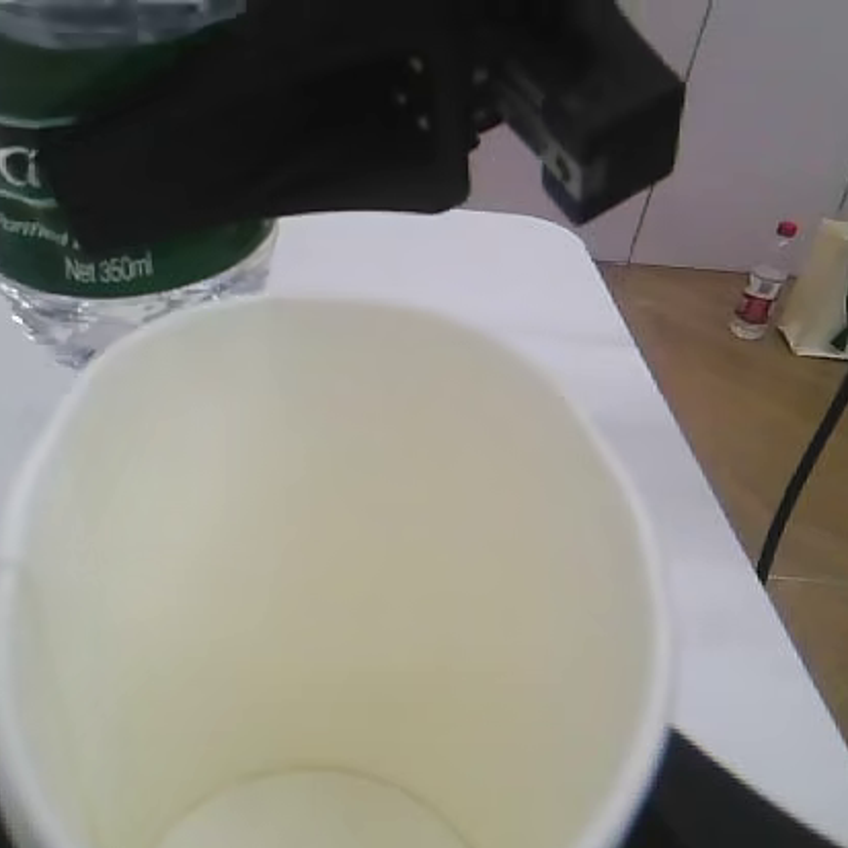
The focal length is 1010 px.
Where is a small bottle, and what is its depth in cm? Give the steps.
Position in the image: (756, 309)
Opposite edges: (744, 337), (789, 223)
Apparent size = √((789 - 744)² + (337 - 223)²) = 123 px
Physical size ≈ 24.2 cm
Depth = focal length · physical size / apparent size = 1010 · 24.2 / 123 = 198.7 cm
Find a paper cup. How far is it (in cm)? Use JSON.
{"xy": [327, 656], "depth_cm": 14.0}
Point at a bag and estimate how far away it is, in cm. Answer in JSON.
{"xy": [838, 296], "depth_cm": 206.9}
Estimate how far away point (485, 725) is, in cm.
12.7
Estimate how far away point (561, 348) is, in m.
0.404
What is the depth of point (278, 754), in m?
0.151
